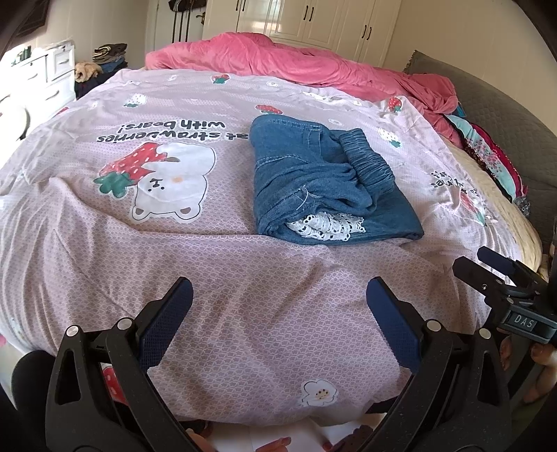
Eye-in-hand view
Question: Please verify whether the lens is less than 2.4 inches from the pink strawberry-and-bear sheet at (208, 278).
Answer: No

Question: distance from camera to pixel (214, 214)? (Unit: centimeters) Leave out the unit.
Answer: 18.3

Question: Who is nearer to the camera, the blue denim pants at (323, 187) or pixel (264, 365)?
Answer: pixel (264, 365)

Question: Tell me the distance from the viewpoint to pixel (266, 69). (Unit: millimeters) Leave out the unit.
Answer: 654

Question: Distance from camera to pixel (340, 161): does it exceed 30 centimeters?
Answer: No

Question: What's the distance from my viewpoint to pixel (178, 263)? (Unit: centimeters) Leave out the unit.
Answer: 14.6

